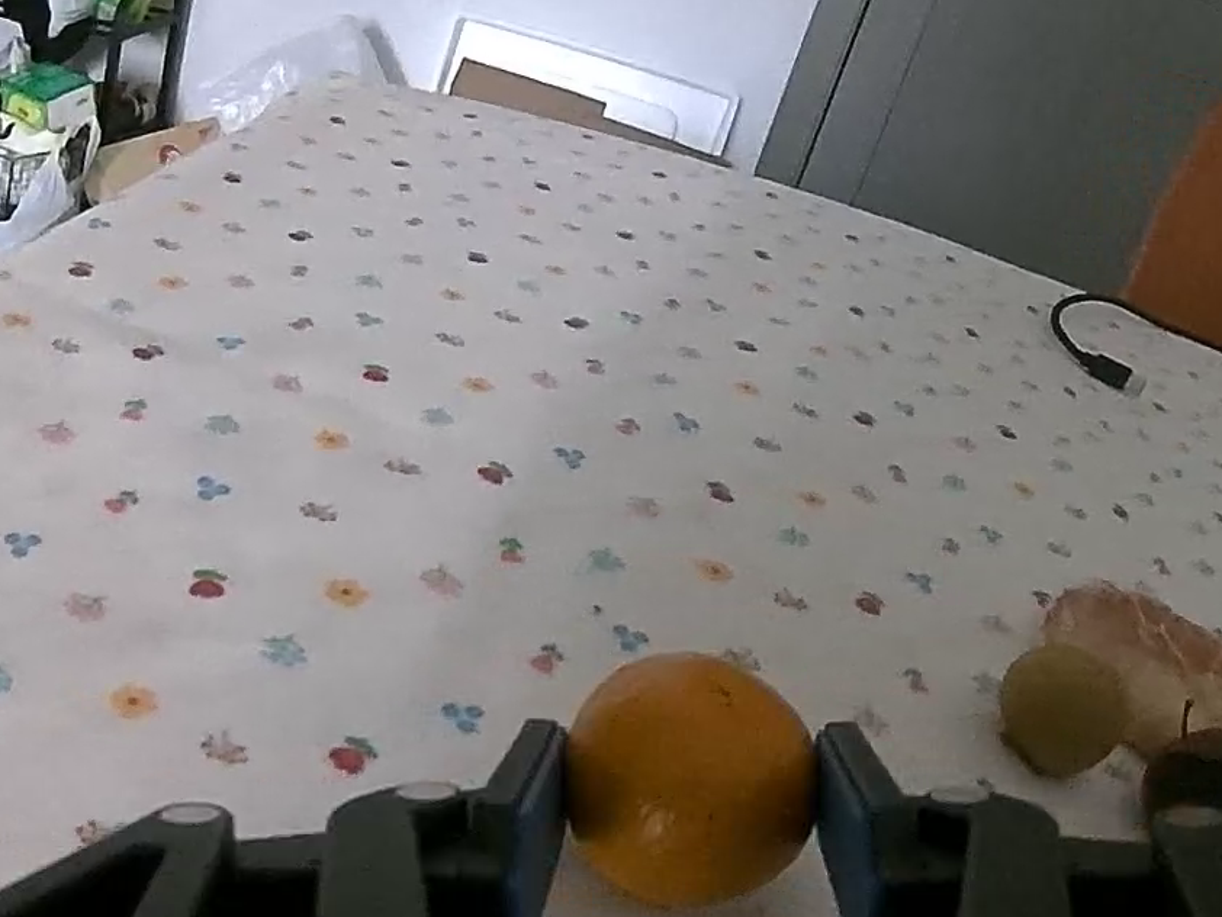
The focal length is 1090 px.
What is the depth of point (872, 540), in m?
0.262
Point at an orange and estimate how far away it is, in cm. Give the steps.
Position in the image: (688, 769)
Opposite edges: (690, 655), (690, 906)
Size in the image = 906 - 655 = 251 px
Real size ≈ 3.3 cm
Distance from the camera = focal length · real size / size in the image = 1090 · 3.3 / 251 = 14.3 cm
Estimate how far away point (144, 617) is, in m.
0.165
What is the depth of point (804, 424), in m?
0.298
